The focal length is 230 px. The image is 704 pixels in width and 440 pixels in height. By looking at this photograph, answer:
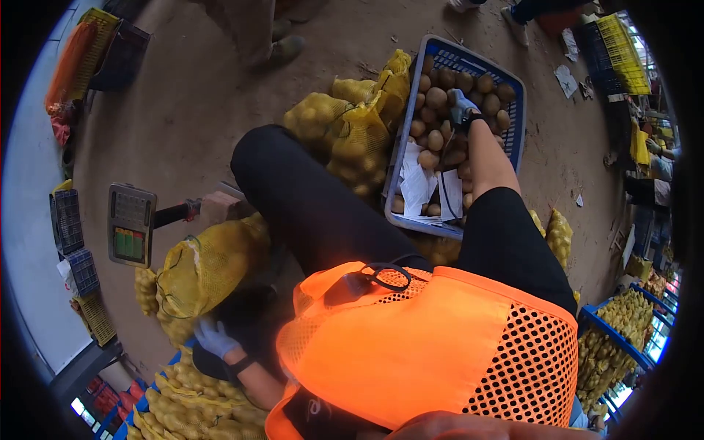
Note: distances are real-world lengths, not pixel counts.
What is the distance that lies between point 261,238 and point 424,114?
1.907ft

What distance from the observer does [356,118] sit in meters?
0.511

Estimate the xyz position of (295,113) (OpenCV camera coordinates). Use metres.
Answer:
(-0.156, -0.314, 0.653)

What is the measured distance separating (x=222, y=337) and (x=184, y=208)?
1.670ft

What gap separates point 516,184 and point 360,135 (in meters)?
0.379

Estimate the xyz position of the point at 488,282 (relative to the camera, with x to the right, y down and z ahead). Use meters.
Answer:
(0.107, 0.052, 0.136)

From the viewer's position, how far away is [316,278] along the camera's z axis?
0.387 meters

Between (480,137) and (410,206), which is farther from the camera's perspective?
(410,206)

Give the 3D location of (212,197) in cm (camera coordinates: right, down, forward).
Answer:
(-41.9, -4.7, 62.9)

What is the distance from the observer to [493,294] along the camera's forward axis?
13.1cm

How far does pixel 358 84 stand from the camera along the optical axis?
62.6 cm

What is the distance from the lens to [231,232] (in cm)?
51.2

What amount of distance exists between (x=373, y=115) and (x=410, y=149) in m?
0.142

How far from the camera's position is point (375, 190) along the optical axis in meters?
0.636

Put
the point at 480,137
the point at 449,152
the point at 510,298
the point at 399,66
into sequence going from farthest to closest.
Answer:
the point at 449,152
the point at 399,66
the point at 480,137
the point at 510,298

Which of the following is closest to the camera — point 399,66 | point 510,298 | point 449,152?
point 510,298

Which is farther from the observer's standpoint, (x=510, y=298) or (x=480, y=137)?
(x=480, y=137)

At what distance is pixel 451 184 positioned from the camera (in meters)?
0.632

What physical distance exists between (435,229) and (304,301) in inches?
14.06

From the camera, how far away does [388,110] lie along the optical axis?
0.577m

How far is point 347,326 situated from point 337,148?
47.7 cm

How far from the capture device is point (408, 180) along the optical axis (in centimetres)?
57.4
